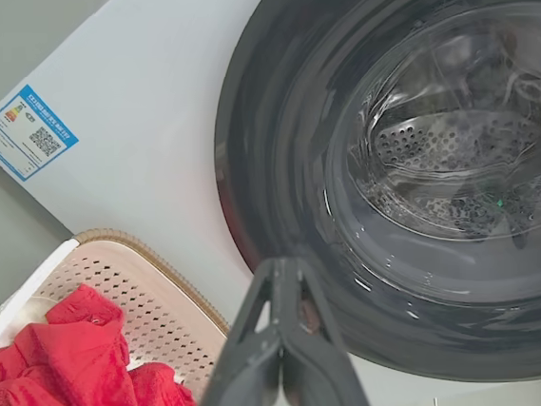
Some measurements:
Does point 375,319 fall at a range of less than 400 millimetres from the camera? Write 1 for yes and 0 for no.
0
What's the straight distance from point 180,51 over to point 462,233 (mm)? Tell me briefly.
I'd say 338 millimetres.
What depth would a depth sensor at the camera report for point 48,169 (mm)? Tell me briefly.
Estimated at 519 millimetres.
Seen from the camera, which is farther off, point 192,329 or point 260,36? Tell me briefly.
Point 192,329 is more distant.
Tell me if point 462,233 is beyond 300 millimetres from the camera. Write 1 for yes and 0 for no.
1
